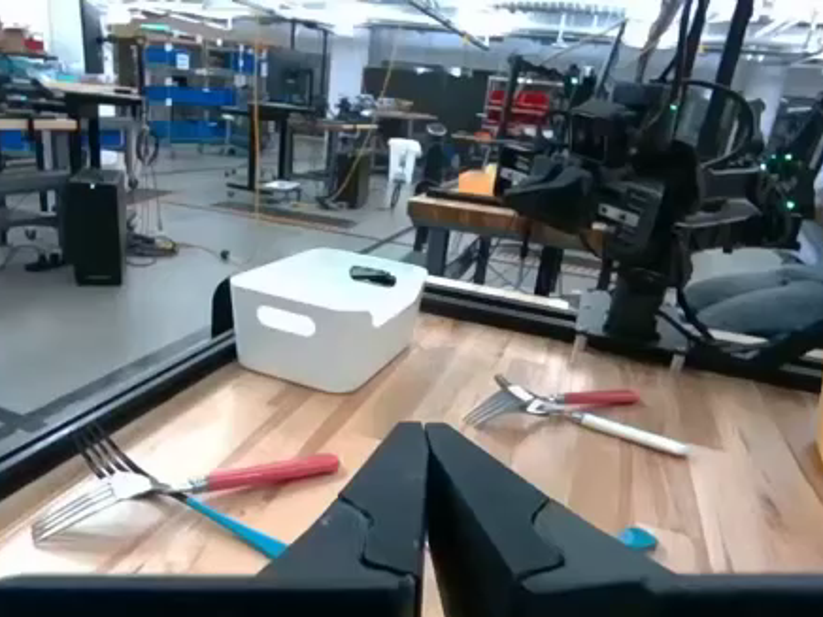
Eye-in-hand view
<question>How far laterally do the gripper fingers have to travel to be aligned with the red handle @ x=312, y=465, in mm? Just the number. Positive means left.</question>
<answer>+52</answer>
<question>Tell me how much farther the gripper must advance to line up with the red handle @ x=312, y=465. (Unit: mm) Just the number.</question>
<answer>274</answer>
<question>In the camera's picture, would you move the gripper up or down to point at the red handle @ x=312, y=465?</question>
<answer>down</answer>
